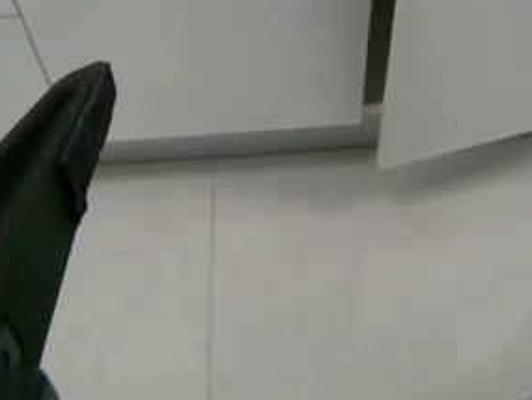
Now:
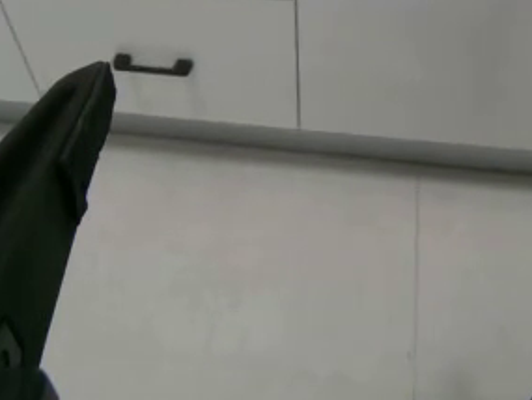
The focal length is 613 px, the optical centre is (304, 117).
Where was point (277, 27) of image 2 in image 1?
[10, 45]
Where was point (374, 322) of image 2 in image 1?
[167, 326]
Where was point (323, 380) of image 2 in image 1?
[115, 395]
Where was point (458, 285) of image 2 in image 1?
[251, 273]
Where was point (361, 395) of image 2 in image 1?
out of view
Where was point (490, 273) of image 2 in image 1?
[282, 256]
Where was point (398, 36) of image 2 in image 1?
[134, 38]
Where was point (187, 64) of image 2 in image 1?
out of view
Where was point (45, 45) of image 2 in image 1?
out of view
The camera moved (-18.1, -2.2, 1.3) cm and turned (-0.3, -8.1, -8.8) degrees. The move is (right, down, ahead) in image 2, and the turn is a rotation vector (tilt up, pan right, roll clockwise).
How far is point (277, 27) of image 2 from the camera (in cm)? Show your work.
Match in image 1: (10, 45)
Lens distortion: small
Corrected for the turn = (10, 45) rotated by (0.3, 8.1, 8.8) degrees = (124, 10)
Parallax in x = 124 - 277 = -153 px
Pixels from centre = 124 - 304 = -180 px
Depth = (focal length * move right - pixels from centre * move ahead) / parallax = (613 * (-18.1) - (-180) * 1.3) / (-153) = (-11095.3 - (-234)) / (-153) = -10861.3 / (-153) = 71.0 cm
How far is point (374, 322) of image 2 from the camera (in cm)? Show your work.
Match in image 1: (167, 326)
Lens distortion: small
Corrected for the turn = (167, 326) rotated by (0.3, 8.1, 8.8) degrees = (227, 301)
Parallax in x = 227 - 374 = -147 px
Pixels from centre = 227 - 304 = -77 px
Depth = (focal length * move right - pixels from centre * move ahead) / parallax = (613 * (-18.1) - (-77) * 1.3) / (-147) = (-11095.3 - (-100.1)) / (-147) = -10995.2 / (-147) = 74.8 cm
